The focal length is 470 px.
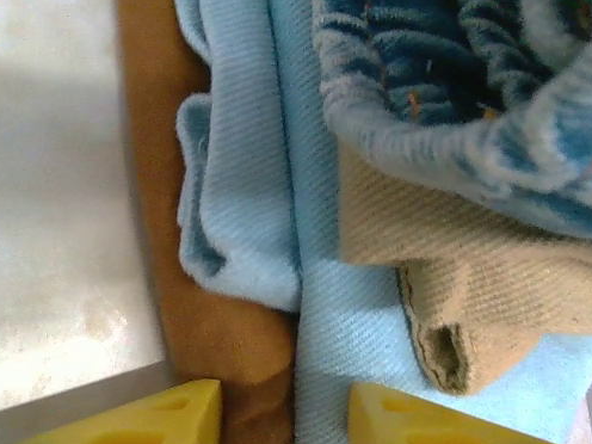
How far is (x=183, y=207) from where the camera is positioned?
0.09m

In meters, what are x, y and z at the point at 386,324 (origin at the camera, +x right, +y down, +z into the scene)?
(0.017, 0.019, 0.086)

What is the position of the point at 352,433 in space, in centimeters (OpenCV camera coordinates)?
(1.0, 3.8, 8.4)

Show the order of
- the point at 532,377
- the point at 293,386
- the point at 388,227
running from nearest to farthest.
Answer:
the point at 388,227, the point at 293,386, the point at 532,377

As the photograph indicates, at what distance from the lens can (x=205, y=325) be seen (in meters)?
0.09

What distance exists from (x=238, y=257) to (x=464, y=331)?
43mm

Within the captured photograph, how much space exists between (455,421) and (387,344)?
18 mm

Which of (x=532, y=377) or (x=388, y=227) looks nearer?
(x=388, y=227)

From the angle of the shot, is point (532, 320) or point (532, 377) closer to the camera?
point (532, 320)

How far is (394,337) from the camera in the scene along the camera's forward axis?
8.7 centimetres

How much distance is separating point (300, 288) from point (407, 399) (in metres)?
0.03

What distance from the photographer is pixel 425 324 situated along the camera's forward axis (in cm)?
8.1

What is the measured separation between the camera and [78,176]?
0.09 meters

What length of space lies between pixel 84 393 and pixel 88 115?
0.167 feet

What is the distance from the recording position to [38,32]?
0.08 metres

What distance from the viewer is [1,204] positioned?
7.4cm

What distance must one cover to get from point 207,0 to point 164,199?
0.122 feet

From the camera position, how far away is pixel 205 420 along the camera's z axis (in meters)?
0.07

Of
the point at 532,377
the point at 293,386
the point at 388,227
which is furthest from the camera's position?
the point at 532,377

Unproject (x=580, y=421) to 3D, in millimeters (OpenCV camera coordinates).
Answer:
(214, 150, 352)

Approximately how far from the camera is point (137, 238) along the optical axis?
9.2 cm

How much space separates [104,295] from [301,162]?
44 millimetres

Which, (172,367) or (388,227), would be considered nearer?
(388,227)
